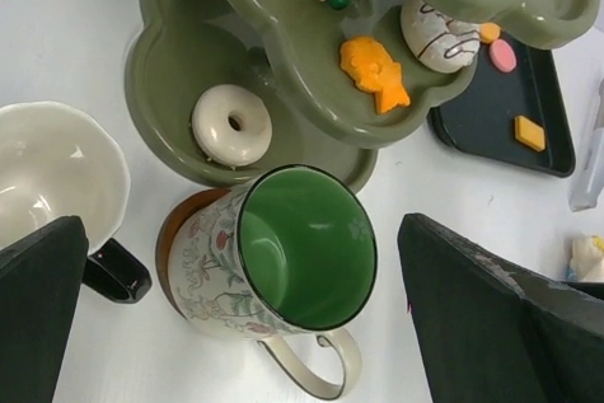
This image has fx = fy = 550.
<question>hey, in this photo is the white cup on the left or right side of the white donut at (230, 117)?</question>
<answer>left</answer>
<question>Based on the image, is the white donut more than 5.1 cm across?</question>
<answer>yep</answer>
